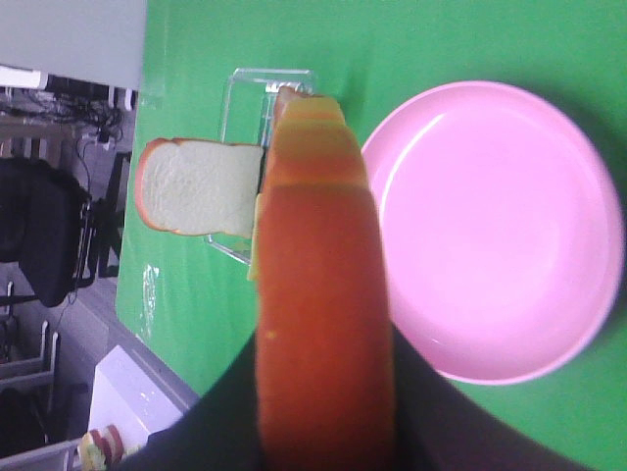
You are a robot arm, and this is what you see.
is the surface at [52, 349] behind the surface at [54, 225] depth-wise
yes

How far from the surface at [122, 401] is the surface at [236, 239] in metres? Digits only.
1.01

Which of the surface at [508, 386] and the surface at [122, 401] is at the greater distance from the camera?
surface at [122, 401]

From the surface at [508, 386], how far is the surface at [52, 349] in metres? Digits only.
3.52

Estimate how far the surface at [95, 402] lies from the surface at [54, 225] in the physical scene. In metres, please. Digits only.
0.73

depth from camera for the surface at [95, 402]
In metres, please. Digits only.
1.47

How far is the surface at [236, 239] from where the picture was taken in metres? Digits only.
0.56

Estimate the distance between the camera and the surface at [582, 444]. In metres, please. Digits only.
0.32

